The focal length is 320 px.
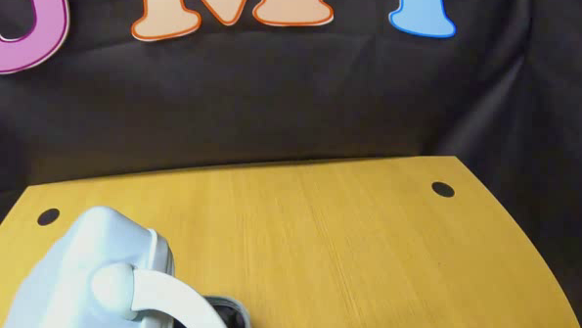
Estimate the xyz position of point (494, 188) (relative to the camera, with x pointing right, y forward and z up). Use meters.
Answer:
(0.559, 0.725, -0.042)

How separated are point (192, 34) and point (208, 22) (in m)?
0.037

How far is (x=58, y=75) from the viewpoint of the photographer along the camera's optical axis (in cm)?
43.7

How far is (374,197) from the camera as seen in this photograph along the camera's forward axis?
599 mm

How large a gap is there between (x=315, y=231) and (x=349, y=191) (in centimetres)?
14.5

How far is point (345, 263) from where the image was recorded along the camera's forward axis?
1.466 ft

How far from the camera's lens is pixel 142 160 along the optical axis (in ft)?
1.959

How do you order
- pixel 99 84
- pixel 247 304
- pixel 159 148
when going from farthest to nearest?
pixel 159 148 > pixel 99 84 > pixel 247 304

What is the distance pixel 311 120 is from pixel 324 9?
255mm

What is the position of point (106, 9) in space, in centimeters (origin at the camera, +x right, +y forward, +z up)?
(-28.0, 39.8, 31.4)

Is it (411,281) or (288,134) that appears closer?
(411,281)

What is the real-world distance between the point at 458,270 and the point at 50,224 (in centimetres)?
75.4

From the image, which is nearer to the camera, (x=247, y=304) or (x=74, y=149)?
(x=247, y=304)

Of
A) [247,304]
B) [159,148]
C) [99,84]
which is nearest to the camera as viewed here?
[247,304]

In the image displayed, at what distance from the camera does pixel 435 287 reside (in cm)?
41.1

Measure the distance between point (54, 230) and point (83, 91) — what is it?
12.11 inches

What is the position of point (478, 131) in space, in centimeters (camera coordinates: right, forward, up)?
(48.9, 70.8, 11.8)

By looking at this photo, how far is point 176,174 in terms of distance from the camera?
62.9 cm

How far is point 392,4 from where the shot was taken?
1.681ft

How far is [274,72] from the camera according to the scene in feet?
1.808

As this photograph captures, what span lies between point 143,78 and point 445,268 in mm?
627

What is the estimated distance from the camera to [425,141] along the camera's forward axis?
0.715m
